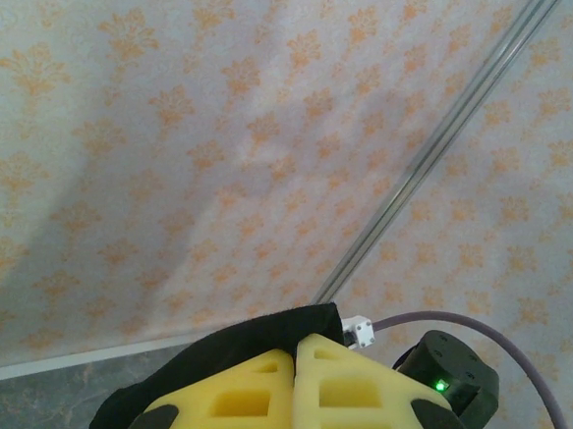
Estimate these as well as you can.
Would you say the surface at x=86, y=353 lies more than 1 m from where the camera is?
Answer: no
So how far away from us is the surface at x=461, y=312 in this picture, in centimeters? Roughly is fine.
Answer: Looks like 77 cm.
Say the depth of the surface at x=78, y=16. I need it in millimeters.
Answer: About 360 mm.
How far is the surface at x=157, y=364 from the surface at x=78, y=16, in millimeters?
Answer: Around 582 mm.
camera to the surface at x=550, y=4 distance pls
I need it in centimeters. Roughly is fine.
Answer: Maybe 66 cm.
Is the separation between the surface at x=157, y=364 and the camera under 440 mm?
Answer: no
